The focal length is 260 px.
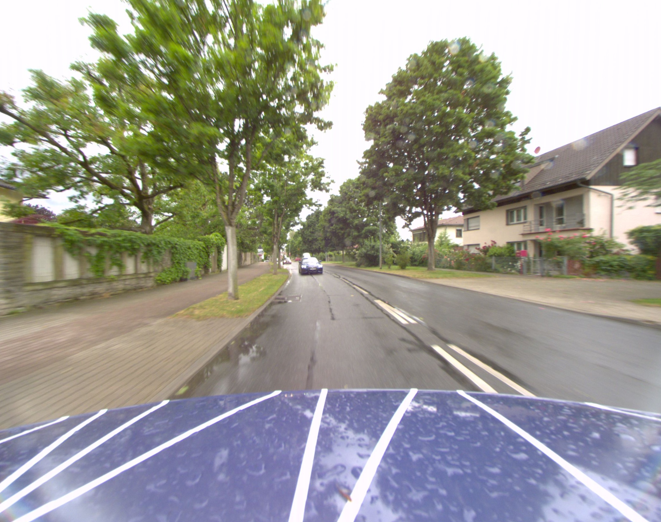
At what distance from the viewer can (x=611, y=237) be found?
17.2 metres

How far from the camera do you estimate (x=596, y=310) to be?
261 inches

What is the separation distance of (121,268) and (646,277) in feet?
78.6

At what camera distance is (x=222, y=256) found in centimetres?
2017

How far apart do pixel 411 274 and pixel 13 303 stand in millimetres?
17513

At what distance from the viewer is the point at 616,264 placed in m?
13.6

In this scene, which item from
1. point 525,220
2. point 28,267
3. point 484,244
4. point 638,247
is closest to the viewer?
point 28,267

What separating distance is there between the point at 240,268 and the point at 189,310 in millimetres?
19587

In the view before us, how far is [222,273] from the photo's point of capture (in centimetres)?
1970

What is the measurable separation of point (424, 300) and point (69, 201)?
50.5ft

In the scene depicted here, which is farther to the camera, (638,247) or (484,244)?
(484,244)

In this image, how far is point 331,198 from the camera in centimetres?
3424

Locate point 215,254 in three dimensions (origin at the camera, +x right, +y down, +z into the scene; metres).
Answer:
(-8.27, -0.48, 18.83)

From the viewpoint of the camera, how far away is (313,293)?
1136cm

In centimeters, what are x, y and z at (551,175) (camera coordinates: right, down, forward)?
(1641, -633, 2000)

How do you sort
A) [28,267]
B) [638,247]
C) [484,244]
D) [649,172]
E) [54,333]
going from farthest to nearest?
[484,244] > [638,247] > [649,172] > [28,267] > [54,333]

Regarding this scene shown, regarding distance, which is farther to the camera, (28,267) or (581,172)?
(581,172)

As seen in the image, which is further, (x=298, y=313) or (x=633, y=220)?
(x=633, y=220)

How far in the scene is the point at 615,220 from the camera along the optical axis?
17.3m

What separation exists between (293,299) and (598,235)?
65.6 feet

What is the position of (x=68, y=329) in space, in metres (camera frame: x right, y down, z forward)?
(-5.65, 1.47, 5.60)

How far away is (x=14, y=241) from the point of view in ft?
19.7

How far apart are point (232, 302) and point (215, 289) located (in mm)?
4318
